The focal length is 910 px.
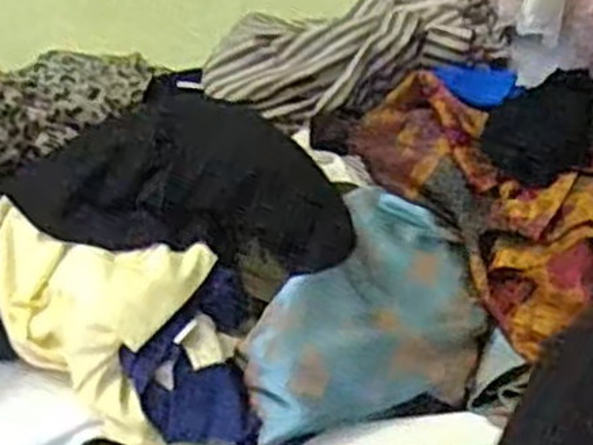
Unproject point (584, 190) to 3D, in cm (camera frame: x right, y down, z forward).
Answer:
(26.0, -2.9, 80.3)

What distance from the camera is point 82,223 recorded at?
734mm

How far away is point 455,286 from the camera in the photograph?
74.1 centimetres

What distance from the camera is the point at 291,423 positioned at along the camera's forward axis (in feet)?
2.18

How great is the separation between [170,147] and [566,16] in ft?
1.31

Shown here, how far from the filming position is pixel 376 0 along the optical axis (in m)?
1.04

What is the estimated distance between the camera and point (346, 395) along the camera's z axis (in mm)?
668

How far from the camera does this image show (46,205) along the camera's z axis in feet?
2.45

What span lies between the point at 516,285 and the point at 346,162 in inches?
9.21

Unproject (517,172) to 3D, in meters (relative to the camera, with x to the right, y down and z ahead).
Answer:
(0.203, -0.045, 0.819)

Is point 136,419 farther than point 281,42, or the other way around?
point 281,42

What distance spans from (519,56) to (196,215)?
0.44m

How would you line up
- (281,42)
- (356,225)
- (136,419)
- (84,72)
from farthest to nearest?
(84,72) > (281,42) > (356,225) > (136,419)

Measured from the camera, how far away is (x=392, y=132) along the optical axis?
864mm

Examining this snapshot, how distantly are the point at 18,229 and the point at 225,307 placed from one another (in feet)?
0.58

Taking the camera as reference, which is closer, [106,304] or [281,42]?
[106,304]

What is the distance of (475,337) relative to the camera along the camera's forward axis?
71.3cm

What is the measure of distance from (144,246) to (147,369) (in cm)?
9.9

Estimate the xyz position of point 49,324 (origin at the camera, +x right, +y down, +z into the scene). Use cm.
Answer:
(-18.4, 7.7, 70.2)

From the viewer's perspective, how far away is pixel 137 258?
711 millimetres

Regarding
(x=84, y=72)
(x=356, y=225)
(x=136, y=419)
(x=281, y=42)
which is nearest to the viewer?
(x=136, y=419)

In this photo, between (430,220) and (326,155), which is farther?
(326,155)

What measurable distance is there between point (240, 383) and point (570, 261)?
0.954 ft
